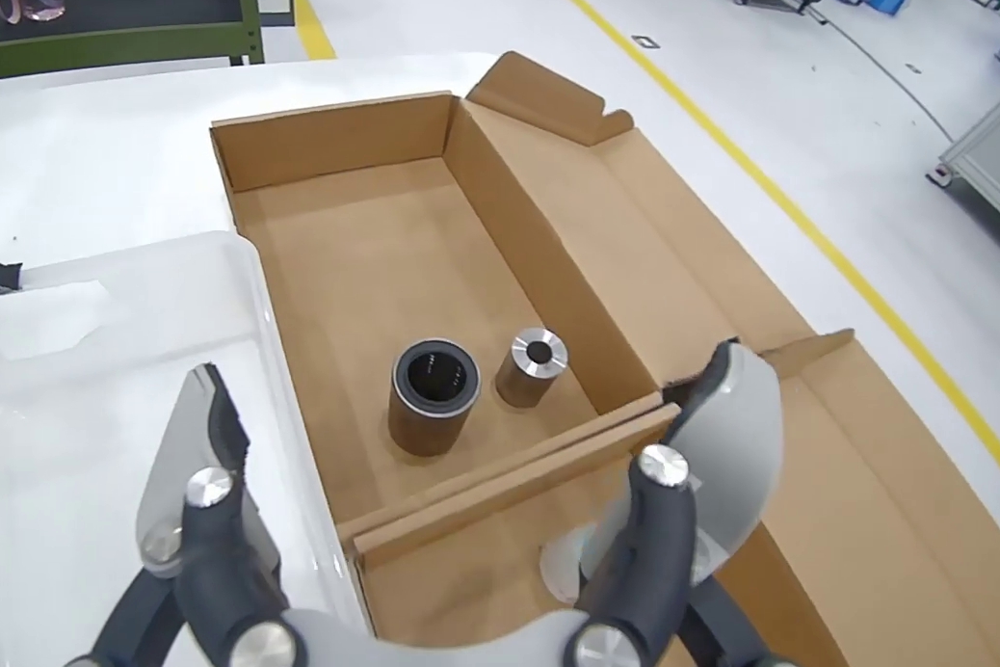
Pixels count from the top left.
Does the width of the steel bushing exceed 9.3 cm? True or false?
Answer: false
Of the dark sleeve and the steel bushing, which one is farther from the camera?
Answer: the steel bushing
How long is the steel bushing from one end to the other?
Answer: 6.1 cm
